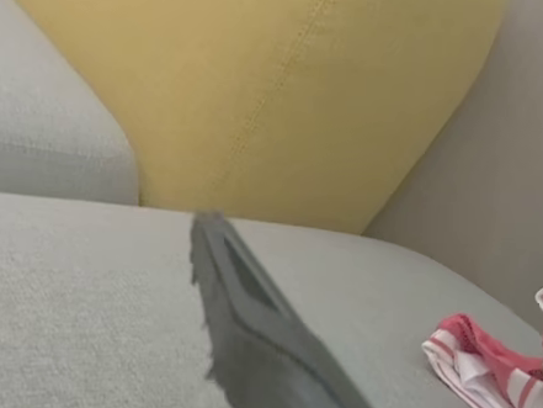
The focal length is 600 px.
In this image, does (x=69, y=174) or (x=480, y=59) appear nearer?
(x=69, y=174)

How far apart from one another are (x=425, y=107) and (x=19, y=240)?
0.535m

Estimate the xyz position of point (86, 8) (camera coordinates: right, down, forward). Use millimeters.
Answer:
(-250, -278, 812)

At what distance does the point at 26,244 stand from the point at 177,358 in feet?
0.339

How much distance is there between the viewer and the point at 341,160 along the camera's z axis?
0.712m

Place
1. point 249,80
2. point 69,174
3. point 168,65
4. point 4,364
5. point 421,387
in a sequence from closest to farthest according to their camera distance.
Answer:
point 4,364 → point 421,387 → point 69,174 → point 249,80 → point 168,65

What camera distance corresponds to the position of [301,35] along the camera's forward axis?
1.965 feet

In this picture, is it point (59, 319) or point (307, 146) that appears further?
point (307, 146)

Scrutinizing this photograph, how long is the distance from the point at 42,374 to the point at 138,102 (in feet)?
1.689

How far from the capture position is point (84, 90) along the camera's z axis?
670 millimetres

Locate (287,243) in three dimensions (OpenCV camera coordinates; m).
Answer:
(0.011, 0.032, 0.531)

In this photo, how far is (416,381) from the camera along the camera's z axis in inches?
16.07

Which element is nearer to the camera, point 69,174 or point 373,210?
point 69,174

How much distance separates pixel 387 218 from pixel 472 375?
0.448 m

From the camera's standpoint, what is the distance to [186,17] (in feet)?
2.204

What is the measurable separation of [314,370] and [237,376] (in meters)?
0.013

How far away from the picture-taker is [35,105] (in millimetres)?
548

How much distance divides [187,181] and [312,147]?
13.2 centimetres

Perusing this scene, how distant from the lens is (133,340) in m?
0.288

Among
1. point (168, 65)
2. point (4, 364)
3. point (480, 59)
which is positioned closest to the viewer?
point (4, 364)

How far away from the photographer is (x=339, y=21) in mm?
599

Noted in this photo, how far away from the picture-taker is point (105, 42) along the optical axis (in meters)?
0.772

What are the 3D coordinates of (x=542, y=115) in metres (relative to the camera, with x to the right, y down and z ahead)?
(0.283, -0.098, 0.772)
